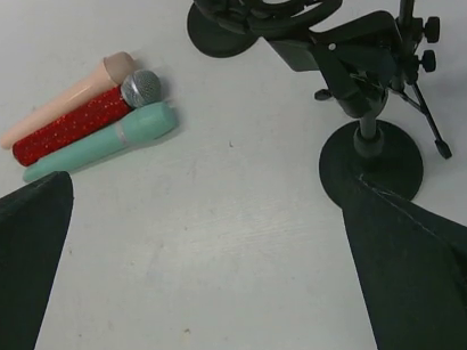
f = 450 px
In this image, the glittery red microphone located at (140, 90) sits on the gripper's left.
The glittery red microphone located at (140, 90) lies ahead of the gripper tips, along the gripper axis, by 32 cm.
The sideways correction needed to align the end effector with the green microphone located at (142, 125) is 9 cm to the left.
